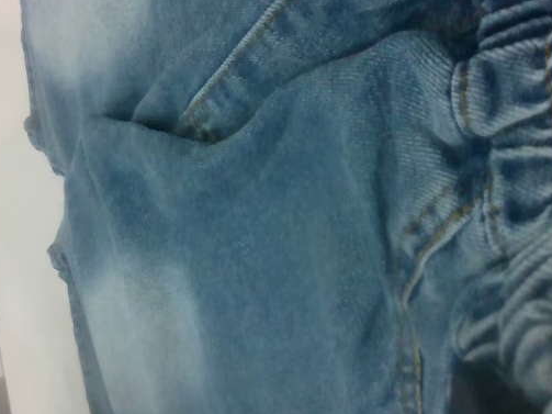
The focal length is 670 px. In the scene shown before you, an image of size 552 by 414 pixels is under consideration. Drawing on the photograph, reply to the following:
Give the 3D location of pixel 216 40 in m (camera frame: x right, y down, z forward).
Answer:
(-0.025, -0.070, 0.283)

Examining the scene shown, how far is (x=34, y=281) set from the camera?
64.2cm

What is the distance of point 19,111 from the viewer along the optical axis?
0.595m

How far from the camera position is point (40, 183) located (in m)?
0.575

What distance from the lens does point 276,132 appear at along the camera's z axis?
0.255 metres

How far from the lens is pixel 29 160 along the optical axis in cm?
59.2

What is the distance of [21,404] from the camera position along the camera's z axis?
0.775 meters

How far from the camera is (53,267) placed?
572 millimetres

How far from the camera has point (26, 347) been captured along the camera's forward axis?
2.335ft

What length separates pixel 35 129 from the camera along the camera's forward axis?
53.1cm

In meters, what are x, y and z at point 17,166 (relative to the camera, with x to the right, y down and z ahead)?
(-0.246, -0.039, 0.634)

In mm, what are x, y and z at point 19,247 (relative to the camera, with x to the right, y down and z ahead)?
(-261, 41, 673)
